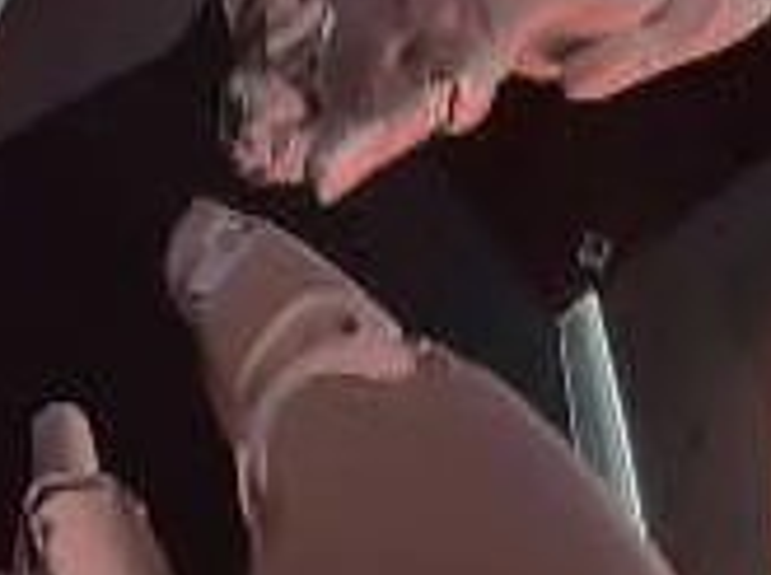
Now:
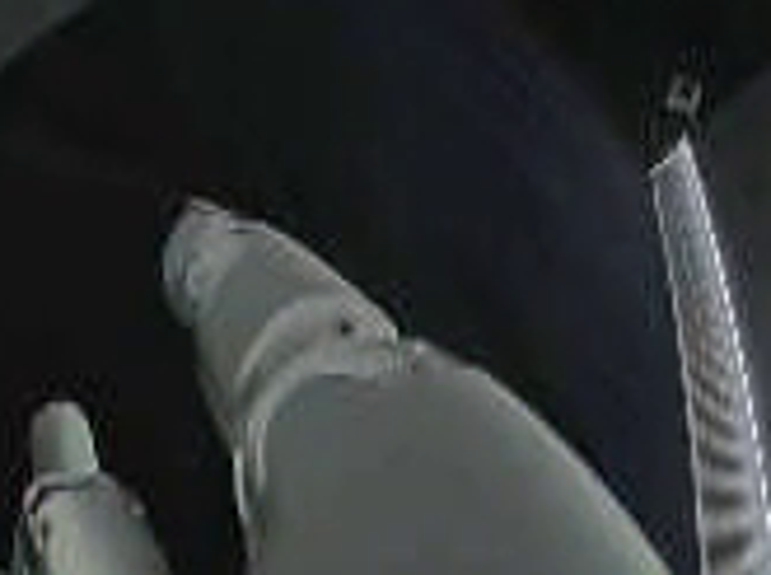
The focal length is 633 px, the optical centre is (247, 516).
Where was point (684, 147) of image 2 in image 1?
[591, 297]
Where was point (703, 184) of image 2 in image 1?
[607, 333]
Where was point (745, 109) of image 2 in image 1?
[652, 266]
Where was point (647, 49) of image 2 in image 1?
[563, 204]
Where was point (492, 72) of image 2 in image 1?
[410, 219]
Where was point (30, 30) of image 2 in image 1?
out of view
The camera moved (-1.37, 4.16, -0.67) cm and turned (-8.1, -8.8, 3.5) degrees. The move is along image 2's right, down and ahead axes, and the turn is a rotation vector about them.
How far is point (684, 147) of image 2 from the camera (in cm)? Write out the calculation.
Same point in image 1: (591, 297)
Lens distortion: too large to triangulate
Estimated depth ≈ 220.3 cm
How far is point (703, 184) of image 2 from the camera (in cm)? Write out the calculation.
Same point in image 1: (607, 333)
Lens distortion: too large to triangulate
Estimated depth ≈ 201.0 cm
